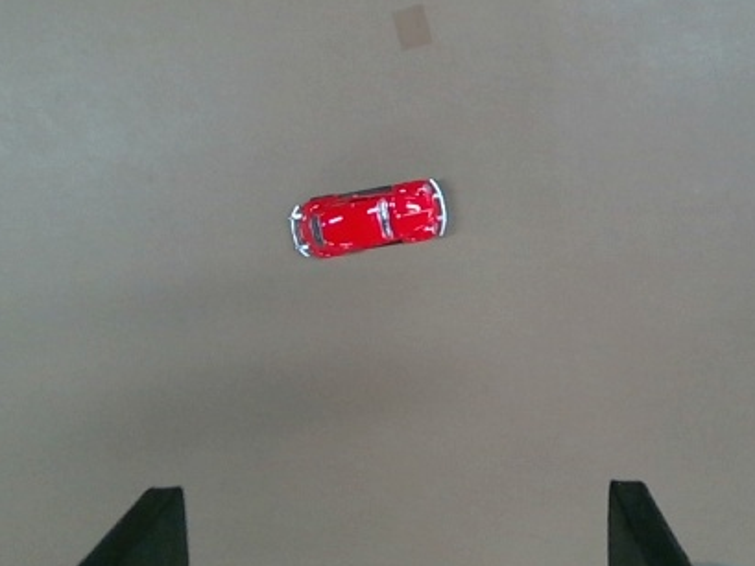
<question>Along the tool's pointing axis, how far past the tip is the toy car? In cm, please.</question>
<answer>Approximately 36.1 centimeters</answer>
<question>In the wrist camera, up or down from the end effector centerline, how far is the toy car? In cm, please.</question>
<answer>Up 4.3 centimeters</answer>
